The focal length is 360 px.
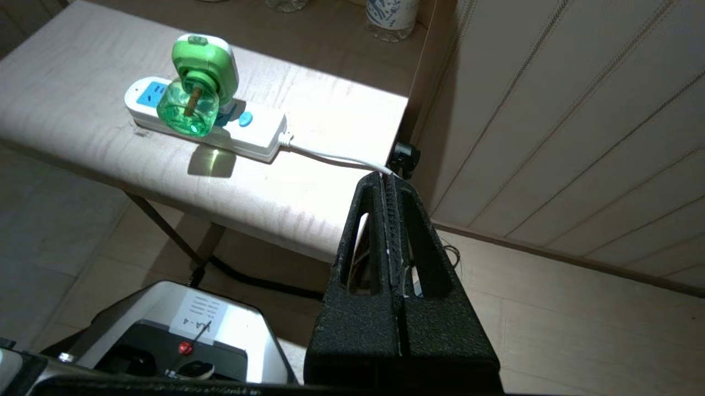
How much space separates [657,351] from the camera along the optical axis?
1.005 metres

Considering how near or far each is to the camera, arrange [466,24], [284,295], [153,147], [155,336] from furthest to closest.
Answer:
[284,295] → [155,336] → [466,24] → [153,147]

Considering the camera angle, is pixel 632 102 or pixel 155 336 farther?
pixel 155 336

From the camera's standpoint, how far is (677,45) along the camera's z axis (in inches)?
19.66

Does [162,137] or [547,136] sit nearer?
[162,137]

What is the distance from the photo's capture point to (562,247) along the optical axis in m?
1.033

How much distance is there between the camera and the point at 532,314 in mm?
1048

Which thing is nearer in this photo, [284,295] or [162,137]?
[162,137]

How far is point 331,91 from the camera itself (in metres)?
0.430

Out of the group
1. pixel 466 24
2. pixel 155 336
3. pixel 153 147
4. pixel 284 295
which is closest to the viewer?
pixel 153 147

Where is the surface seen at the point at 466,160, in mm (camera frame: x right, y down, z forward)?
(265, -89, 842)

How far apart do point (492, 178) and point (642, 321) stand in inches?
27.02

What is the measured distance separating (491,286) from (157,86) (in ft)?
3.375

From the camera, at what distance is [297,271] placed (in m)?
1.035

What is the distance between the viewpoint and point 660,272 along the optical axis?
100.0cm

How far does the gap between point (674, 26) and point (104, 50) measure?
28.79 inches

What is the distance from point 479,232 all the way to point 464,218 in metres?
0.093

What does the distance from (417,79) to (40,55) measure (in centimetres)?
42.9

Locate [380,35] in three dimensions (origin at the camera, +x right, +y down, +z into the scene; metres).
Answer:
(0.034, -0.217, 0.473)

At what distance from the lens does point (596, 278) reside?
1109 millimetres

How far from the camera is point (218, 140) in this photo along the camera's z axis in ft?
1.206

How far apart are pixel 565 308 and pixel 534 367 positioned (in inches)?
8.33

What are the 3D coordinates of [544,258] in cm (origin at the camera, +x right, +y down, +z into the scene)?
(61.1, 19.5, 114.1)
